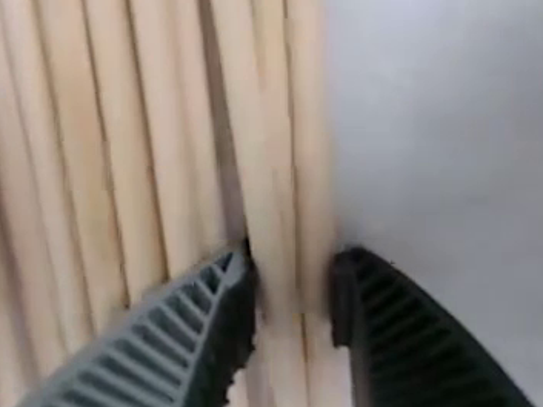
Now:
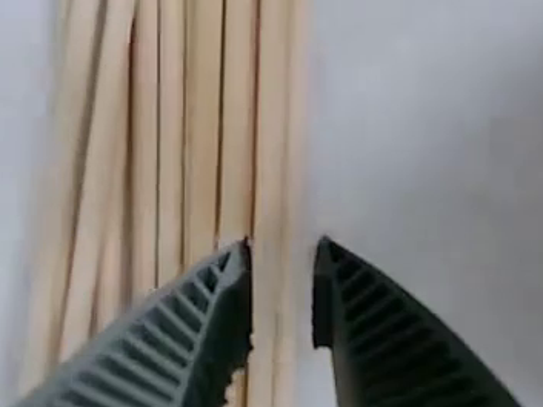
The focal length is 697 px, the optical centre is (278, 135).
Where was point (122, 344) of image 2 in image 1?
on the gripper
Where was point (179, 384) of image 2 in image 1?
on the gripper
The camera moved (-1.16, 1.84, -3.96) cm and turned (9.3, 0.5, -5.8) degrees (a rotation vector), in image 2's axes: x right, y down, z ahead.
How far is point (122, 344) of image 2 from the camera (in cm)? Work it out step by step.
Same point in image 1: it moves with the camera, so can't triangulate
Depth by eye ≈ 10.4 cm
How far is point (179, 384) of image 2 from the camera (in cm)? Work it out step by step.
Same point in image 1: it moves with the camera, so can't triangulate
Depth by eye ≈ 9.7 cm
